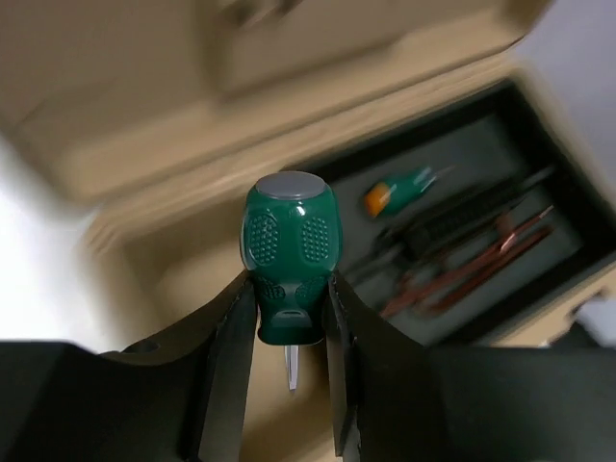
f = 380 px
Input: Looking at this photo, would you say pixel (x=305, y=296) is nearer to the camera than pixel (x=445, y=318)? Write 1 for yes and 0 for no.
Output: 1
Input: depth of pixel (x=419, y=340) relative to pixel (x=394, y=26), how much more
In millimetres, please. Tell me briefly.
Output: Compared with pixel (x=394, y=26), pixel (x=419, y=340) is farther from the lens by 46 mm.
Input: Depth estimate for pixel (x=362, y=144), please. In millimetres, please. Tell me briefly.
Output: The camera sees pixel (x=362, y=144) at a depth of 333 mm.
Input: i need the depth for pixel (x=459, y=212)
In millimetres, please. Tell me briefly.
Output: The camera sees pixel (x=459, y=212) at a depth of 325 mm.
Input: Give me the range from the camera to pixel (x=431, y=334). In millimetres, please. Tell me briefly.
Output: Measured from the camera, pixel (x=431, y=334) is 334 mm away.
Input: Estimate the real-world distance between pixel (x=445, y=318) and pixel (x=362, y=144). In millimetres, please. Tell me briefly.
Output: Going straight from pixel (x=445, y=318) to pixel (x=362, y=144) covers 173 mm.
